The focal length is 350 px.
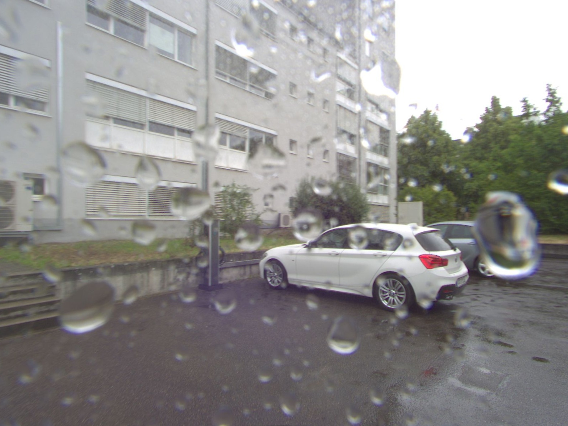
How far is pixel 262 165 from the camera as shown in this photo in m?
17.7

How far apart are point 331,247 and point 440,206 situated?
19413 mm

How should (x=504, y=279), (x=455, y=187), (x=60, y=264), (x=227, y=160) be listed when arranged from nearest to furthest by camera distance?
(x=60, y=264)
(x=504, y=279)
(x=227, y=160)
(x=455, y=187)

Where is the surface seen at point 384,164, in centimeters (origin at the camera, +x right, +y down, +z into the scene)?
(818, -381, 2866)

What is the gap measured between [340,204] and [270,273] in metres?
6.92

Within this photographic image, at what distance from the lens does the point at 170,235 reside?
13325mm

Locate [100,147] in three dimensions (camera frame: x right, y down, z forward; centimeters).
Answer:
(-606, -209, 1147)

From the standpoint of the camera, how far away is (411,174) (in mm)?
37533

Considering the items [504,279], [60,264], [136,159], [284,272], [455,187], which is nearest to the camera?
[60,264]

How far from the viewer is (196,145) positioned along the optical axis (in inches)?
567

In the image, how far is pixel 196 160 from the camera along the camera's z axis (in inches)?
567

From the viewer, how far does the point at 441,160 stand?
117ft

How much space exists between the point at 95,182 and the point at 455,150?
38.0 meters

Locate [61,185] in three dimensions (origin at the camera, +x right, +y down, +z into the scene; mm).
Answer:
(-6664, -790, 10348)

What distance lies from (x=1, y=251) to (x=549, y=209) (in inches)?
956

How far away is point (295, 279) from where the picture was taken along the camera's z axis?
283 inches

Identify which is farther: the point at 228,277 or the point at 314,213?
the point at 314,213

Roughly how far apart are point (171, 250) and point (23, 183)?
457cm

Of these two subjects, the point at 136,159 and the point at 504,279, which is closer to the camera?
the point at 504,279

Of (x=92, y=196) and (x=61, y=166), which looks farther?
(x=92, y=196)

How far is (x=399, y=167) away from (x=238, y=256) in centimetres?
3237

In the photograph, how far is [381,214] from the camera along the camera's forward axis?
93.1 ft

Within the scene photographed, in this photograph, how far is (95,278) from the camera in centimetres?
597
